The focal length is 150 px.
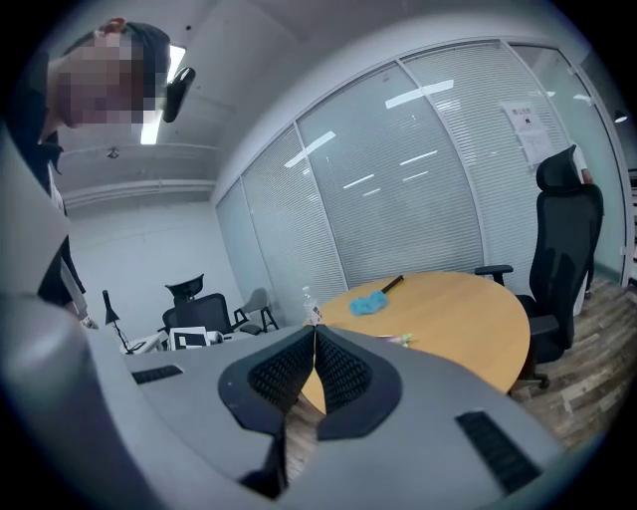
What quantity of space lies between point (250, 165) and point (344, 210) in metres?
1.48

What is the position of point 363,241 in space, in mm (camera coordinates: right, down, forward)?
(365, -96, 1177)

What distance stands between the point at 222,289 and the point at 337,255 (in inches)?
88.84

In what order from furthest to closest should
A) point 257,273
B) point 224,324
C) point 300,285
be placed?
point 257,273
point 300,285
point 224,324

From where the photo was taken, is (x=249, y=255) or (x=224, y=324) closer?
(x=224, y=324)

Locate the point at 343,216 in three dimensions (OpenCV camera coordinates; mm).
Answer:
(213, -307, 1224)

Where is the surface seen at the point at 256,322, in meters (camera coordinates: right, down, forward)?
(-0.887, 0.985, 1.958)

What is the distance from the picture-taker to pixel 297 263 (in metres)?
1.62

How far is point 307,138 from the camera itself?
4.057ft

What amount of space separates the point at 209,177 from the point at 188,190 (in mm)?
550

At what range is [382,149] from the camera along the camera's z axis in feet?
3.04

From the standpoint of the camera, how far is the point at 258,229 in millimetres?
1872

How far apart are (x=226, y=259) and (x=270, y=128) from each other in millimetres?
2246

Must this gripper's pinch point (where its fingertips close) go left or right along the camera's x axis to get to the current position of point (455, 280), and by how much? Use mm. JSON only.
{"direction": "right", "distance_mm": 755}

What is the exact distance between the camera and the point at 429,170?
795 mm

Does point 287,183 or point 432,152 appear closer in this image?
point 432,152

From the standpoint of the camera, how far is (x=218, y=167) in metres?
2.20

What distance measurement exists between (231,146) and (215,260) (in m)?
1.95

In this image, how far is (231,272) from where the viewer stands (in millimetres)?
2562

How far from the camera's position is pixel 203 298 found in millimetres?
1067

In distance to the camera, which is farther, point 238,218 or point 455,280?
point 238,218

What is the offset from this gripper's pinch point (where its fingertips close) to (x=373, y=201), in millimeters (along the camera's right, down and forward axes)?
(424, -443, 956)

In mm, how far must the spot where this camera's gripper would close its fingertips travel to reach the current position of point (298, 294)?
1681

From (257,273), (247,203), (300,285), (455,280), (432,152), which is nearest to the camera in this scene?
(455,280)

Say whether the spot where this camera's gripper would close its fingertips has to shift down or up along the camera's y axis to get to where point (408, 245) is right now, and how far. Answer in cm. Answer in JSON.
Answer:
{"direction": "up", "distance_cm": 11.1}

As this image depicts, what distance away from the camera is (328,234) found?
1333 millimetres

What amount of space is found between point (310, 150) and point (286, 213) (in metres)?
0.67
